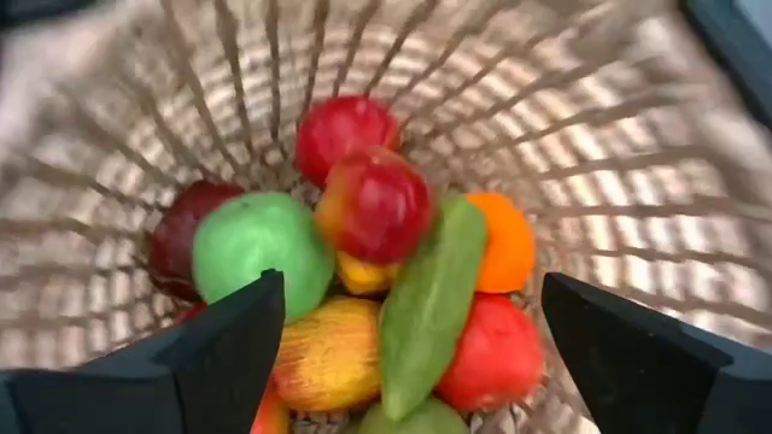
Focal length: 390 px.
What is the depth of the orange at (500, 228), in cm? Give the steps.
Actual size ≈ 6.7 cm
Opposite edges: (497, 193), (508, 293)
Size in pixels = √((508 − 497)² + (293 − 193)²) = 101 px
Distance = focal length × actual size / size in pixels = 390 × 6.7 / 101 = 25.9 cm
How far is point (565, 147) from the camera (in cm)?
24.8
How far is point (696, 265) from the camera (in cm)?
18.3
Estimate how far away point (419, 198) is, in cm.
19.4
